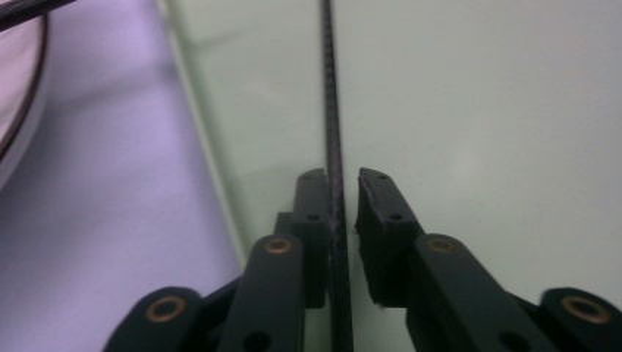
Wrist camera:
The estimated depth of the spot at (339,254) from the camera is 9.2 cm.
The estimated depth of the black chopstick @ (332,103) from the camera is 12.6 cm.
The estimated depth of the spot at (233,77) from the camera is 12.1 cm.
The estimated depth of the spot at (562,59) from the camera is 16.3 cm.
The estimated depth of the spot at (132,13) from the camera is 12.3 cm.
